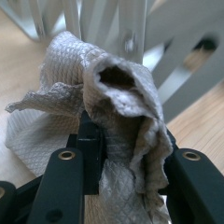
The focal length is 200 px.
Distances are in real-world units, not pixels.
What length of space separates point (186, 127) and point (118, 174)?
142 millimetres

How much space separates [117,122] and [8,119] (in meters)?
0.099

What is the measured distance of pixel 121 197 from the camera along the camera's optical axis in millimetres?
78

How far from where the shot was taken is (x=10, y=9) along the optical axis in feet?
0.675

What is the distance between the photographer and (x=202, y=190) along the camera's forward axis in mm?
57

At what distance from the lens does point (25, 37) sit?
19.4 centimetres

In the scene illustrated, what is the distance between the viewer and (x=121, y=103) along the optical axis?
7.3cm

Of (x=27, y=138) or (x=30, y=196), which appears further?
(x=27, y=138)

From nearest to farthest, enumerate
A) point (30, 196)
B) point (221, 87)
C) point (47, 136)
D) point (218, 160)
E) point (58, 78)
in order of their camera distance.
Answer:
point (30, 196)
point (58, 78)
point (47, 136)
point (218, 160)
point (221, 87)

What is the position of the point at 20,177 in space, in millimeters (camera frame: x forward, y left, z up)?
(134, 63, -45)

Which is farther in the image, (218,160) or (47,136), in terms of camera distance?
(218,160)

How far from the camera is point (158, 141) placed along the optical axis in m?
0.076

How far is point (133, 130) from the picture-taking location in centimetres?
8.2

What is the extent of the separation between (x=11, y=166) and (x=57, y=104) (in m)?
0.071

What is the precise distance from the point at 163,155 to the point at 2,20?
0.682 ft

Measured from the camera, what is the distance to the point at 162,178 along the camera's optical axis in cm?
7.4

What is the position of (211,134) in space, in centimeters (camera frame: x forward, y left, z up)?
(21.0, -9.9, -2.3)
